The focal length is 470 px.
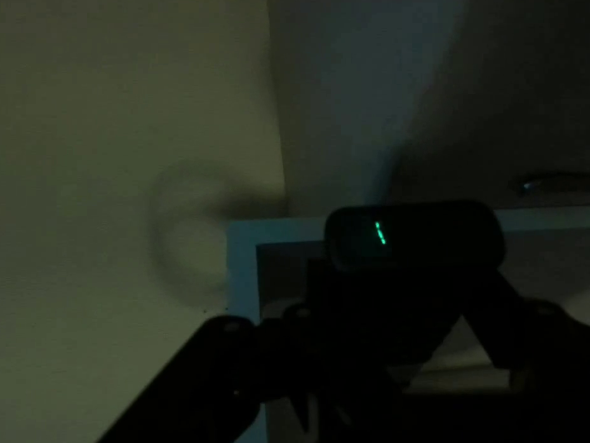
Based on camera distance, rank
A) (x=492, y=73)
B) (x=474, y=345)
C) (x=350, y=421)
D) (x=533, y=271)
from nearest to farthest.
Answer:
(x=350, y=421), (x=492, y=73), (x=533, y=271), (x=474, y=345)

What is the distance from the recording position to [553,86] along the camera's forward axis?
162 millimetres

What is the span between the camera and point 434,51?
5.81 inches

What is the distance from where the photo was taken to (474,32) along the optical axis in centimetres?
13.9

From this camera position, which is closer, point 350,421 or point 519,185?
point 350,421

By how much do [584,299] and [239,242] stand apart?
0.959 feet

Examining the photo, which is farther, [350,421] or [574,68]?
[574,68]

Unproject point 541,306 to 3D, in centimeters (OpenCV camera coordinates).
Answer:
(6.6, 2.3, 12.3)

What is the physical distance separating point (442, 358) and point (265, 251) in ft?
0.914

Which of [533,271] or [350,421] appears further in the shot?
[533,271]

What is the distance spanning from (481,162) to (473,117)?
0.033 m

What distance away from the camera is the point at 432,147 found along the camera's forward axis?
18.9 cm

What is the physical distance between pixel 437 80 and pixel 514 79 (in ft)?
0.089

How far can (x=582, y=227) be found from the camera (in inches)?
9.44

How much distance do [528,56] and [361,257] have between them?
88 mm

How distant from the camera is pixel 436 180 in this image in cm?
20.9

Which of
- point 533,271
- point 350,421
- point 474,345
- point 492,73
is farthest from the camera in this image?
point 474,345

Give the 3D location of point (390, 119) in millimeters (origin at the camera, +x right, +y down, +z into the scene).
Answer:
(39, -41, 187)

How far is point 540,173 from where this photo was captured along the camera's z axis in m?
0.211

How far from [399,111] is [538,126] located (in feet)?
0.186

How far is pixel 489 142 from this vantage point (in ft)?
0.616

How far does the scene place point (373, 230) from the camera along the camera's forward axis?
13.4cm

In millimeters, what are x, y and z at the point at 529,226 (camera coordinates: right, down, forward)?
(122, 3, 237)
